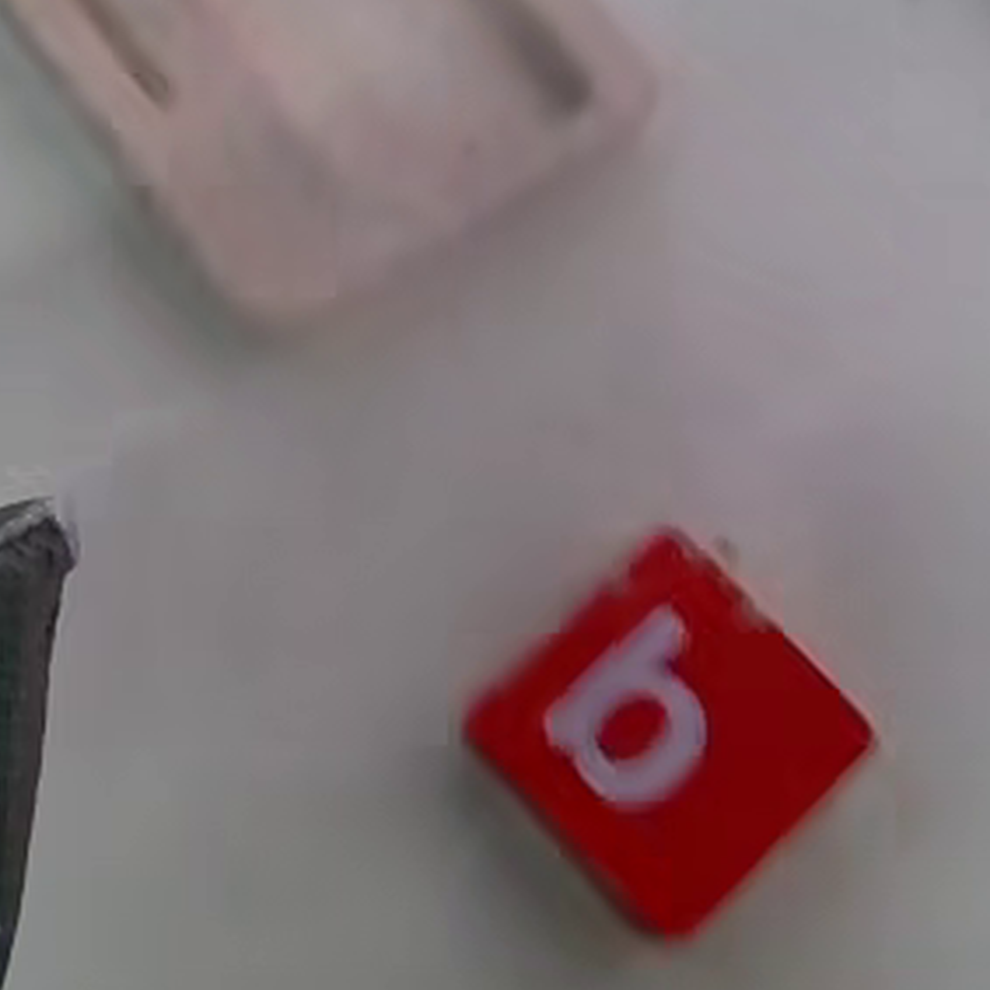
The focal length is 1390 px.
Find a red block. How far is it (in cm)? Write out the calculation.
Pixel: (669, 729)
Opposite edges: (564, 629), (774, 845)
Span in the image = √((774 - 564)² + (845 - 629)²) = 301 px
Physical span ≈ 3.0 cm
Distance from the camera = focal length × physical span / span in the image = 1390 × 3.0 / 301 = 13.9 cm
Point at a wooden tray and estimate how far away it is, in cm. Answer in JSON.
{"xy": [313, 26], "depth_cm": 17.8}
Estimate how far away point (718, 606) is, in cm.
14.5
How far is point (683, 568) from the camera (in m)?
0.15
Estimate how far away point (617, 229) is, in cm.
17.5
